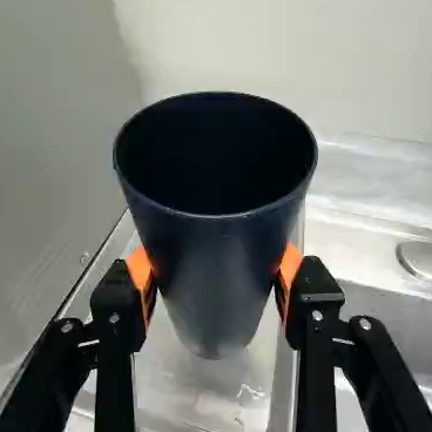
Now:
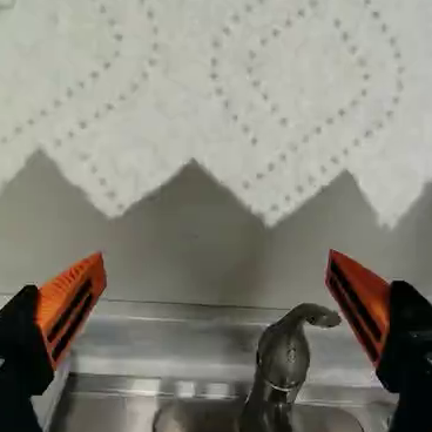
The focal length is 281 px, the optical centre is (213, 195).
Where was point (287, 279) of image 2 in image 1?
out of view
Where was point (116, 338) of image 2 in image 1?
[354, 173]
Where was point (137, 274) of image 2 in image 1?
[409, 96]
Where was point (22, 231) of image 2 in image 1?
[305, 32]
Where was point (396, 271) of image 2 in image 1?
out of view
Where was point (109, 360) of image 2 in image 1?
[335, 198]
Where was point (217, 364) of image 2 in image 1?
out of view
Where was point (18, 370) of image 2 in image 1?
on the gripper
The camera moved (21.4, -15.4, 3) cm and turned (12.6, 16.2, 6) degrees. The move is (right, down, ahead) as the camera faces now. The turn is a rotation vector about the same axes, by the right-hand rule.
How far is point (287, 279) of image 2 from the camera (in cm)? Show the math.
Match in image 1: out of view, so can't triangulate
Depth: about 36.4 cm
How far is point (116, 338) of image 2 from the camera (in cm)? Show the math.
Match in image 1: (354, 173)
Lens distortion: small
Corrected for the turn = (354, 173) rotated by (-12.6, -16.2, -6) degrees = (265, 225)
Parallax in x = 265 - 116 = 149 px
Pixels from centre = 265 - 213 = 52 px
Depth = (focal length * move right - pixels from centre * move ahead) / parallax = (281 * 21.4 - 52 * 3) / 149 = (6013.4 - 156) / 149 = 5857.4 / 149 = 39.3 cm
